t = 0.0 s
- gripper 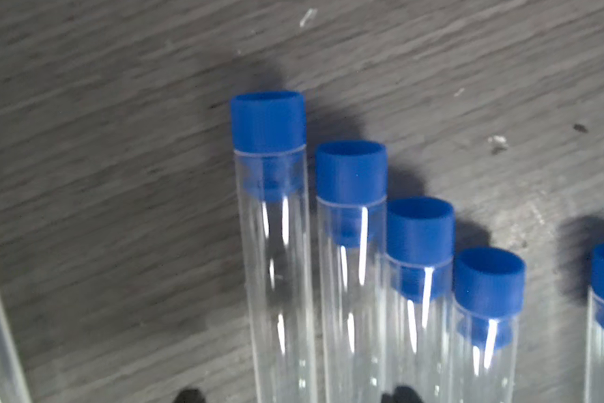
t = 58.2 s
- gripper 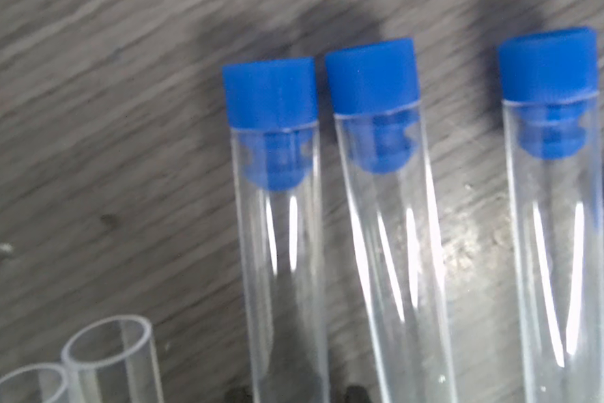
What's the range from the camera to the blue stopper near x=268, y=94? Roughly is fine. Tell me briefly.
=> 76 mm.
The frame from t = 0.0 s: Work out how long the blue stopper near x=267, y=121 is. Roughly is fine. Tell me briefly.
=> around 23 mm
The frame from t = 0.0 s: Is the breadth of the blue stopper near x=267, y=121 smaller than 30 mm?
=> Yes.
